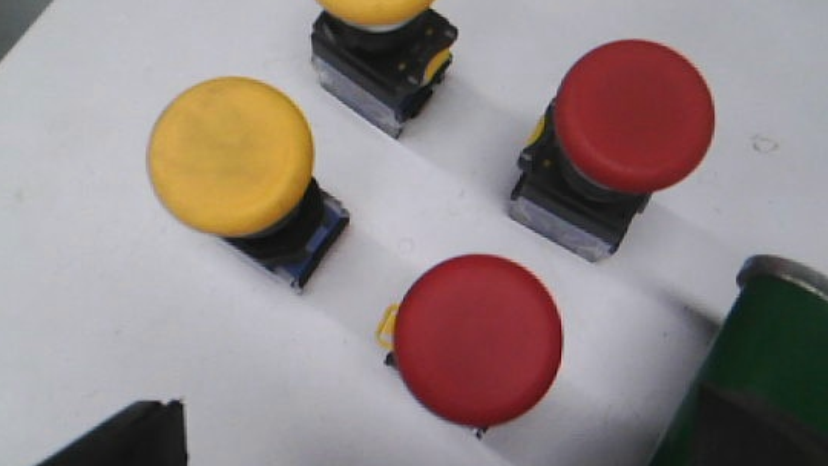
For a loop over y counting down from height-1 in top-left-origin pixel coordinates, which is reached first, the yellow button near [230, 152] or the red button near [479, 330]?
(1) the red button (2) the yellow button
1
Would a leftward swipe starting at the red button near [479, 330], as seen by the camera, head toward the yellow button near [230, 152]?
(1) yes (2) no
1
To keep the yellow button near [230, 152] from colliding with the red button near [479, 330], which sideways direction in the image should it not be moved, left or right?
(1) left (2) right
2
